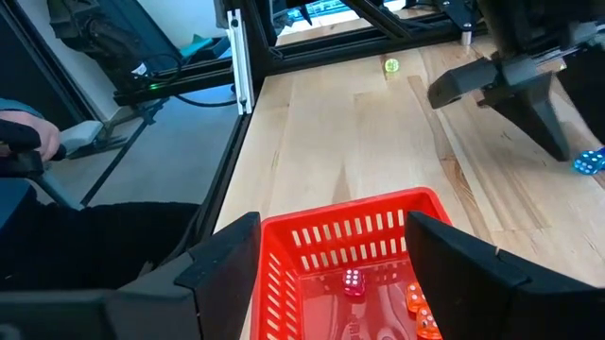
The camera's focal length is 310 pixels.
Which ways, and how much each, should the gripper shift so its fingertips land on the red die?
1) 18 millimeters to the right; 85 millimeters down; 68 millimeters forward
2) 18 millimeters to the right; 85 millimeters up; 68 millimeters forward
1) 18 millimeters to the right; 85 millimeters down; 68 millimeters forward

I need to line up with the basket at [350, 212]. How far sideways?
16 millimeters to the right

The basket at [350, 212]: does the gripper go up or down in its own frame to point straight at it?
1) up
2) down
2) down

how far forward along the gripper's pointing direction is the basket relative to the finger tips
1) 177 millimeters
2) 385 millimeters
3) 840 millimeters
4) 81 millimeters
4) 81 millimeters

